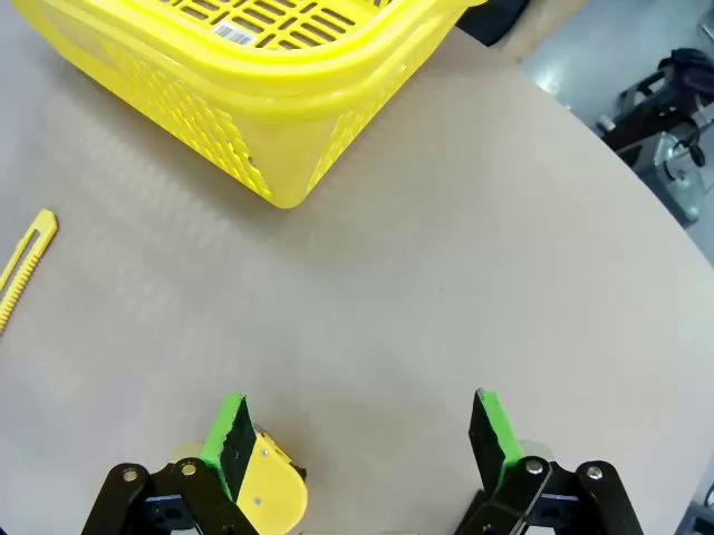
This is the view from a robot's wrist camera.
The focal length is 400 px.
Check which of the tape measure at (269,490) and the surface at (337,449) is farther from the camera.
The surface at (337,449) is further away.
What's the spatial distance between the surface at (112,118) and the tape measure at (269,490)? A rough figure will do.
Just about 29 cm.
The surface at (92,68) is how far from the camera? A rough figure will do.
Its depth is about 22 cm.
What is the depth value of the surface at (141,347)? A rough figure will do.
That's 24 cm.
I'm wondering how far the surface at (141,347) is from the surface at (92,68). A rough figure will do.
approx 21 cm
